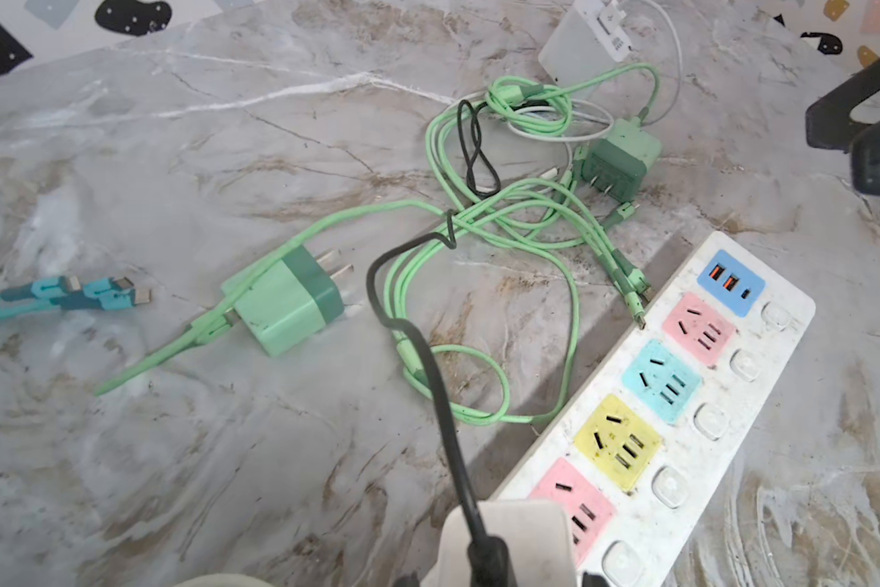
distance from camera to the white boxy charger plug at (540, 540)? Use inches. roughly 4.1 in
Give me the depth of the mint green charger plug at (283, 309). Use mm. roughly 225 mm
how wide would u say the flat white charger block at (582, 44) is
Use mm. roughly 55 mm
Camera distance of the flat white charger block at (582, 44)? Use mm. roughly 330 mm
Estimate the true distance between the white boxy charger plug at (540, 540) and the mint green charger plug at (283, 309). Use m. roughly 0.180 m
